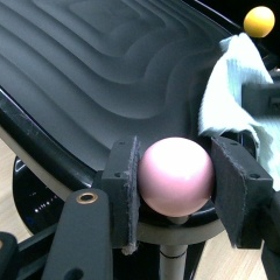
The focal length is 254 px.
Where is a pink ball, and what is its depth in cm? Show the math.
Location: (175, 175)
Opposite edges: (175, 138), (175, 216)
Size in the image = 216 − 138 = 78 px
Actual size ≈ 2.7 cm
Distance from the camera = focal length × actual size ÷ size in the image = 254 × 2.7 ÷ 78 = 8.8 cm
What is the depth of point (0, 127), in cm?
10.9
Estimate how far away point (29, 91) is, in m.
0.129
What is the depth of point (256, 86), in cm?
17.4
